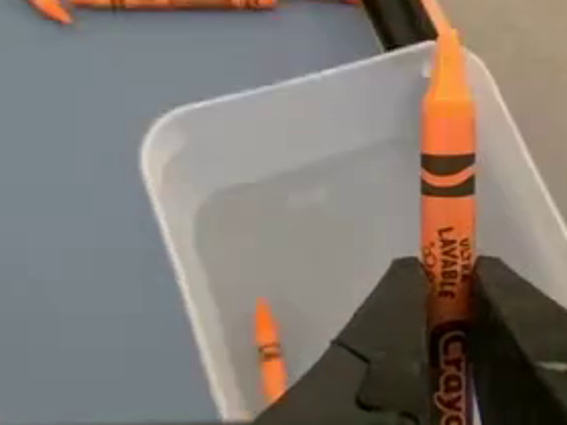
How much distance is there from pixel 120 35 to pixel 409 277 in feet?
0.815

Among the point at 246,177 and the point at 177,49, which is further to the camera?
the point at 177,49

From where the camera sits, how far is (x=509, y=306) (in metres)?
0.081

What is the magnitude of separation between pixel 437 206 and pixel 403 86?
166 millimetres

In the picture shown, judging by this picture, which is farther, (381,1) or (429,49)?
(381,1)

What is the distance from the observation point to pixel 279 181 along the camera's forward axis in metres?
0.284

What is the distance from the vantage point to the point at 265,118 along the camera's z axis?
0.800 feet

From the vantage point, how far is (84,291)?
269 millimetres

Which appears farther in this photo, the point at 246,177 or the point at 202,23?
the point at 202,23

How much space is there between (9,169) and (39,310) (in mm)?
61

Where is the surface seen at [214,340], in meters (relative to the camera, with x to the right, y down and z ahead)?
(-0.025, 0.049, 0.260)

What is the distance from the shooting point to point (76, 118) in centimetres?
29.4

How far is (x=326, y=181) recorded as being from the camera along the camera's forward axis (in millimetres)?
283

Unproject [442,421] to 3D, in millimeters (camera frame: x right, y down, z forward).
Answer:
(24, 32, 99)

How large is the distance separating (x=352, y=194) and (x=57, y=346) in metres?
0.128

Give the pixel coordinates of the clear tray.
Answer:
(200, 147)

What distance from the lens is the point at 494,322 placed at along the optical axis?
0.262 feet

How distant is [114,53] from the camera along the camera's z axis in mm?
305
